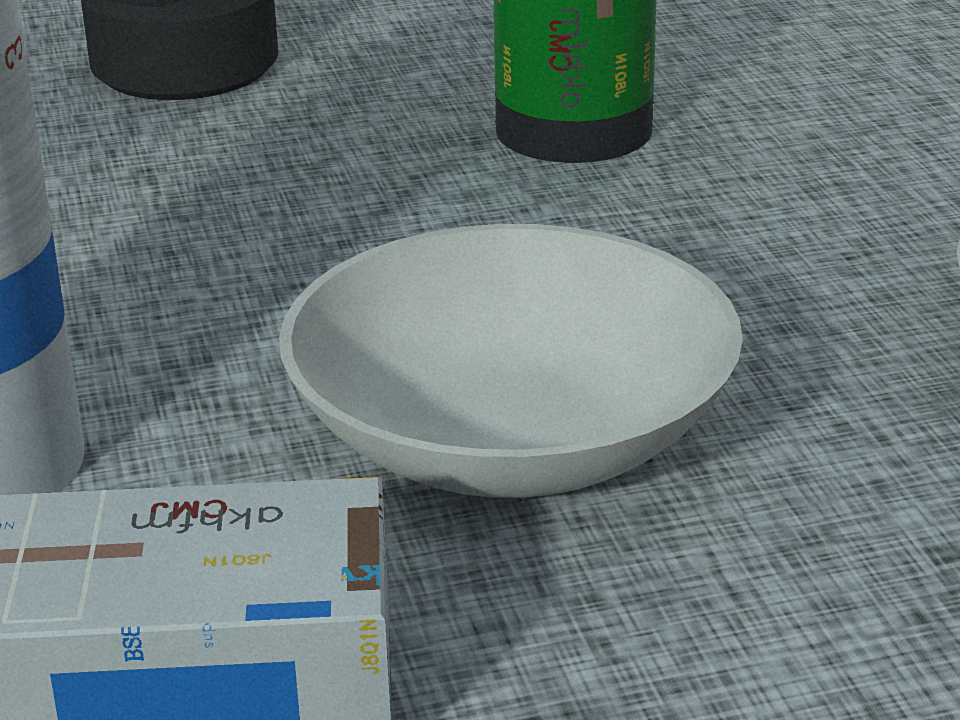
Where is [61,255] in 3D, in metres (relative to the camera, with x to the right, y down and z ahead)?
(-0.128, -0.032, 0.590)

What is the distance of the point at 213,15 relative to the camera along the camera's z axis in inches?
26.58

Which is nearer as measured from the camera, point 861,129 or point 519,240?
point 519,240

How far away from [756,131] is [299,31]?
0.631 feet

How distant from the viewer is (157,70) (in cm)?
68.1

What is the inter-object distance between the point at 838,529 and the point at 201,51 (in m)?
0.322

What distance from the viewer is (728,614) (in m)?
0.434

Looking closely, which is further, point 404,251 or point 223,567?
point 404,251

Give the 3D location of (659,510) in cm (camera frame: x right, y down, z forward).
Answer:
(4.4, 3.7, 46.9)

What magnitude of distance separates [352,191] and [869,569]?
24.3cm

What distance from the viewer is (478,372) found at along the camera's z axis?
51.8 centimetres

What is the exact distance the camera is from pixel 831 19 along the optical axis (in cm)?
74.5

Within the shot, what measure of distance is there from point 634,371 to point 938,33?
0.942 ft

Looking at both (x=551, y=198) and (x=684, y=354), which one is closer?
(x=684, y=354)

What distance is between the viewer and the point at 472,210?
61.0 centimetres

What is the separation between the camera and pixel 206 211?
614 mm

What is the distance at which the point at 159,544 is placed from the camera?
0.398m

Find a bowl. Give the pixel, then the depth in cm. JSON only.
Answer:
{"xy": [510, 355], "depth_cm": 52.4}
